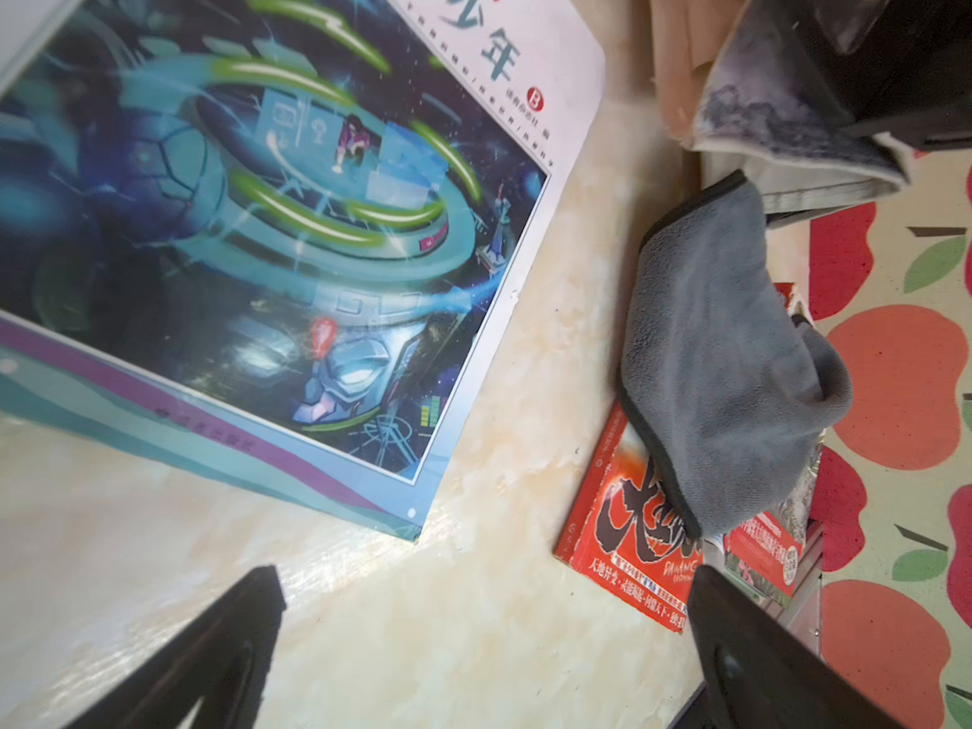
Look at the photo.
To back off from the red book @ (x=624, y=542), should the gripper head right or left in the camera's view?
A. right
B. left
B. left
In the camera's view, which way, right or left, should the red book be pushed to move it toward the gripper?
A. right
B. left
B. left
